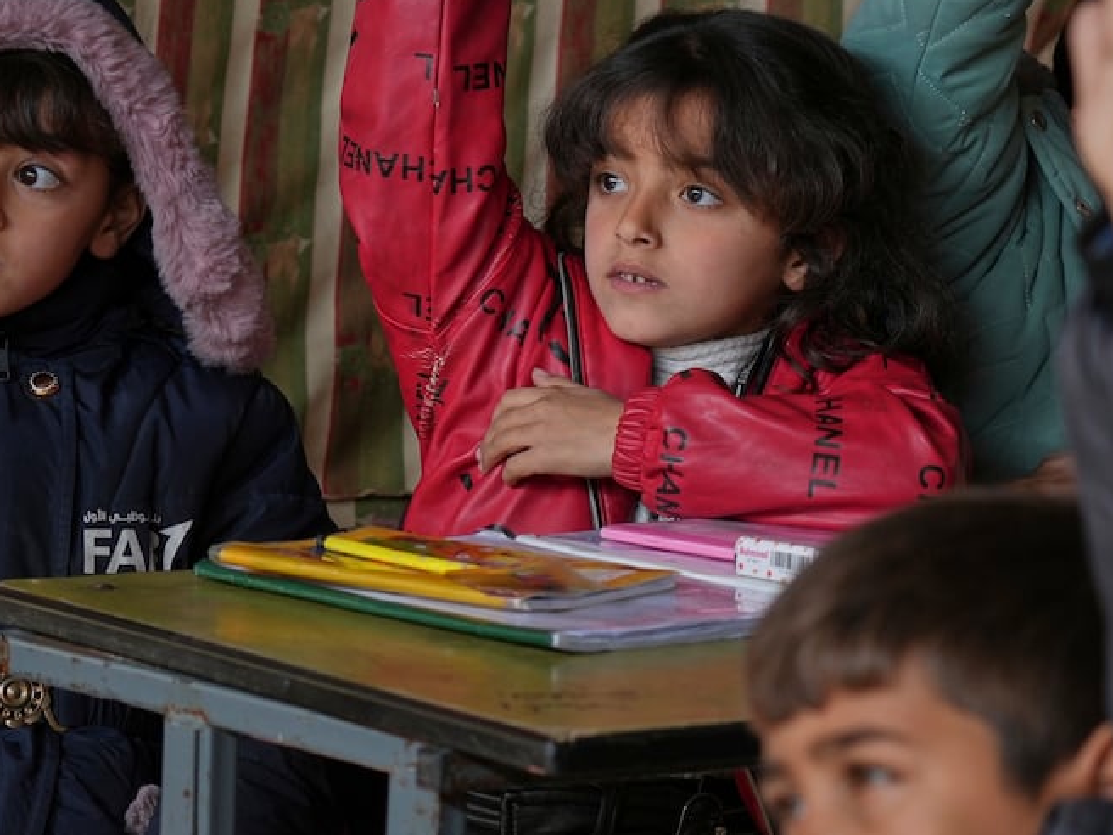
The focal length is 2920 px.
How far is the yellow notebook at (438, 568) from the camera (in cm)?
243.4
